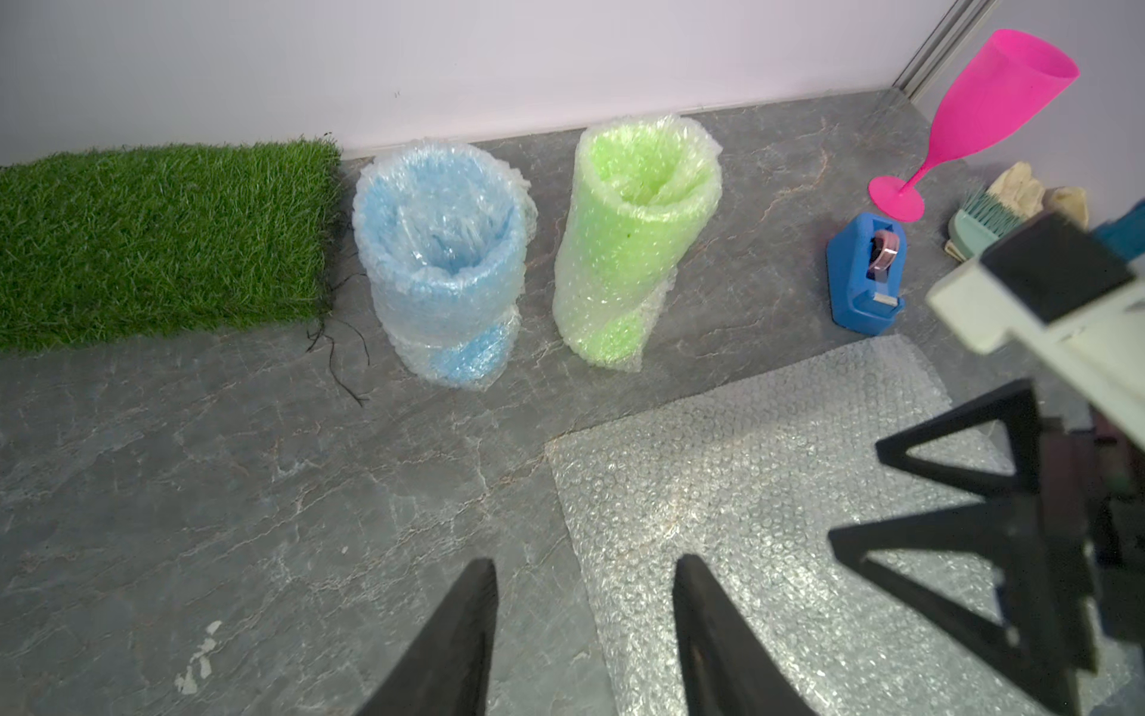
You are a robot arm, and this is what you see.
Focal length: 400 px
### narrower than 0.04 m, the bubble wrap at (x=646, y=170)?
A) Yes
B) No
B

